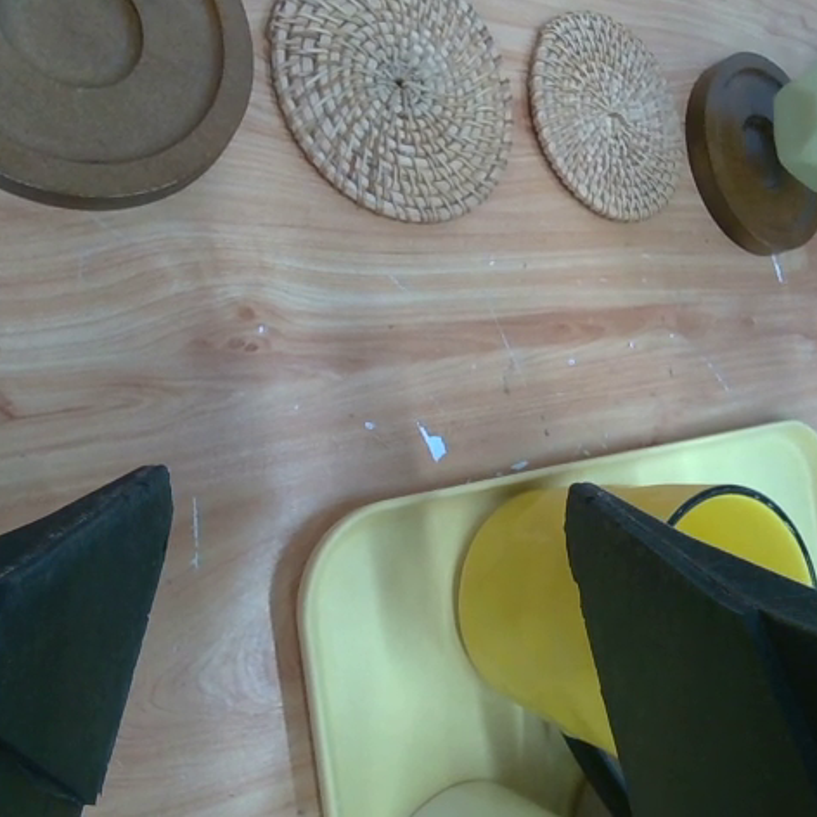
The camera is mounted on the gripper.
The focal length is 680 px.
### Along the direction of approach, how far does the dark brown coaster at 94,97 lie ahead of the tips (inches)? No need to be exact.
5 inches.

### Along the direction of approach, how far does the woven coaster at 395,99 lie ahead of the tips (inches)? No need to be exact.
7 inches.

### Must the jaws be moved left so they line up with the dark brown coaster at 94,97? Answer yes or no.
Yes.

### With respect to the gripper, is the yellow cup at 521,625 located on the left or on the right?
Right.

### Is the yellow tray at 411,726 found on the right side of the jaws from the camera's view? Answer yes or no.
Yes.

